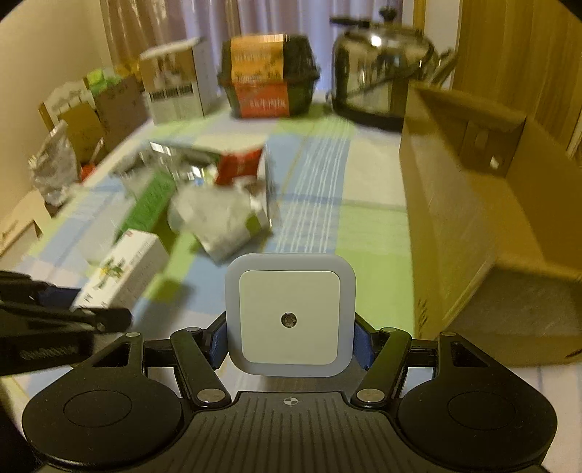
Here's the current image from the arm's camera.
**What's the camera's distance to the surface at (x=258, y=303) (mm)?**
112

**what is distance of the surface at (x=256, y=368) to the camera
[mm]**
112

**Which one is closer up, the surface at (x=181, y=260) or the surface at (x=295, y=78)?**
surface at (x=181, y=260)

